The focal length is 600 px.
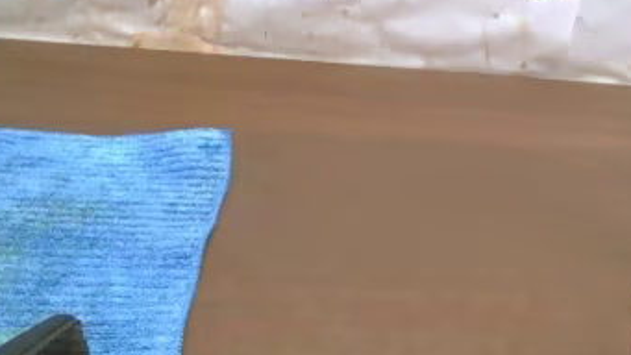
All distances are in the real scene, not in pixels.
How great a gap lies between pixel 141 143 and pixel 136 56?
0.170 m

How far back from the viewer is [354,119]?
510mm

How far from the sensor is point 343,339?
0.318 m

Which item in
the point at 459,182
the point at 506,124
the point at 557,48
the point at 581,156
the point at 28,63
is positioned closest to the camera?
the point at 459,182

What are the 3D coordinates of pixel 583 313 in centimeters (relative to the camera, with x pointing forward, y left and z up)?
(34.2, -15.4, -7.8)

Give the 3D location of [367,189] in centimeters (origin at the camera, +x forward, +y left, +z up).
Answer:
(42.8, -3.8, -0.8)

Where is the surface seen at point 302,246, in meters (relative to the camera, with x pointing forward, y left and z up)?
(0.375, 0.007, -0.042)

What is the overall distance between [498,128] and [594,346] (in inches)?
9.26

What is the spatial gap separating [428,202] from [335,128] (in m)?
0.114

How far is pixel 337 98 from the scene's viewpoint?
1.776 ft

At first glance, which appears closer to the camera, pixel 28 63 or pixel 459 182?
pixel 459 182

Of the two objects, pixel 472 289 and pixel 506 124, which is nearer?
pixel 472 289

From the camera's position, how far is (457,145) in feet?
1.604

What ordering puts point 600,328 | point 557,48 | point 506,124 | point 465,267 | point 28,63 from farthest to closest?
point 557,48 > point 28,63 > point 506,124 > point 465,267 > point 600,328

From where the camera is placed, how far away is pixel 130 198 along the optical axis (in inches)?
15.73

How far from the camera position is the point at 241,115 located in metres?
0.503

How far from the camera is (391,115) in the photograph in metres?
0.521

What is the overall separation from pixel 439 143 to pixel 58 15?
394 millimetres

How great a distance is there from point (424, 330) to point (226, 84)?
0.314m

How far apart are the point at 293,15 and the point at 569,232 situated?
1.098ft

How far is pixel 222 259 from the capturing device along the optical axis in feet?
1.186

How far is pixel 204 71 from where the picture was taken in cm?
56.6

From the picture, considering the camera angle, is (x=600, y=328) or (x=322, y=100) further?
(x=322, y=100)
